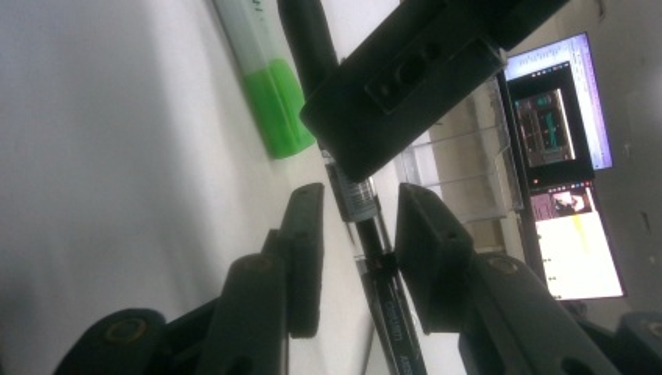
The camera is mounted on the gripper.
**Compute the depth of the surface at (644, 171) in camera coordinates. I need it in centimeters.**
The depth of the surface at (644, 171) is 211.6 centimeters.

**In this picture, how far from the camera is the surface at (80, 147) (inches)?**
In camera coordinates, the surface at (80, 147) has a depth of 3.4 inches.

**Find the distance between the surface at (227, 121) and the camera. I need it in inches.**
The range from the camera to the surface at (227, 121) is 5.3 inches.

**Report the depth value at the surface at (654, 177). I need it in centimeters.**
The depth of the surface at (654, 177) is 209.8 centimeters.

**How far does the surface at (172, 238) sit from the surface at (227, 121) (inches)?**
A straight line from the surface at (227, 121) to the surface at (172, 238) would be 2.1 inches long.

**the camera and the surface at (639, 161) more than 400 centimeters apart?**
no

